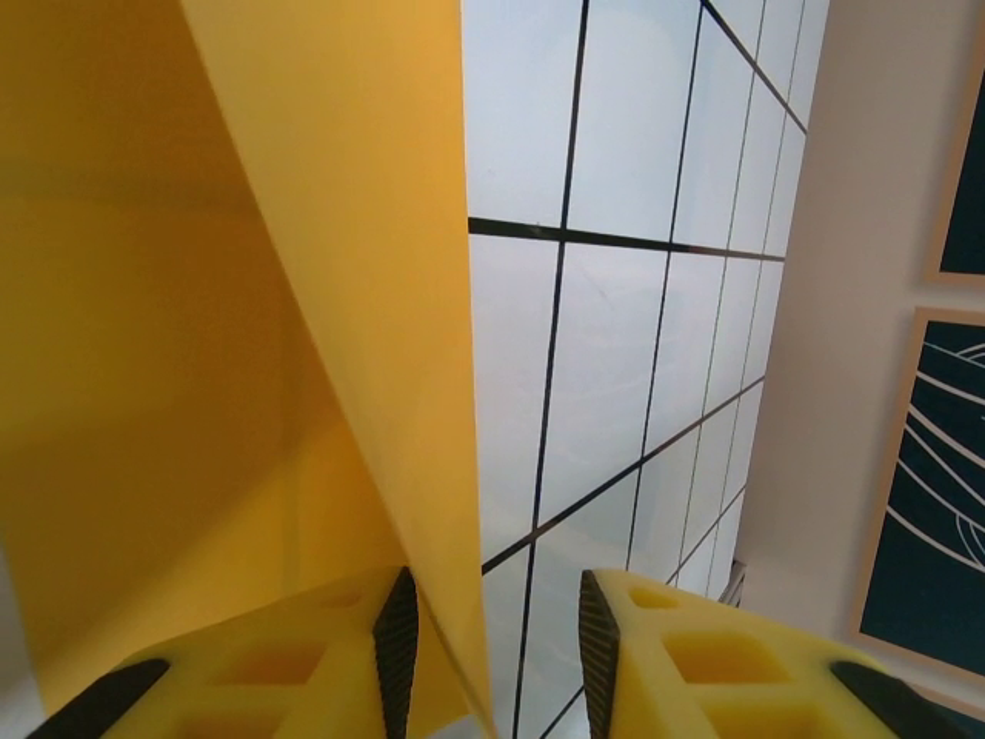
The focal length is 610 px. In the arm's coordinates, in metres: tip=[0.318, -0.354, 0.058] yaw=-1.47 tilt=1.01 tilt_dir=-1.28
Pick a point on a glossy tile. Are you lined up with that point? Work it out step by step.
Glossy tile: pixel (514, 270)
Spot straight below the gripper: (303, 514)
Gap right in the image ≈ 0.078 m
Gap up in the image ≈ 0.038 m
Image right, in the arm's axes = (cos(yaw), sin(yaw)) = (cos(-1.47), sin(-1.47)) = (0.101, -0.995)
Image up, in the arm's axes = (-sin(yaw), cos(yaw)) = (0.995, 0.101)
Move = gap right · image right + gap up · image up = 0.078 · (0.101, -0.995) + 0.038 · (0.995, 0.101) = (0.046, -0.074) m
Target = tip + move = (0.318, -0.354) + (0.046, -0.074) = (0.364, -0.428) m
Distance to move = √(0.046² + (-0.074)²) = 0.087 m
Lined up (within 0.02 m)? 0.087 ≥ 0.02, so no
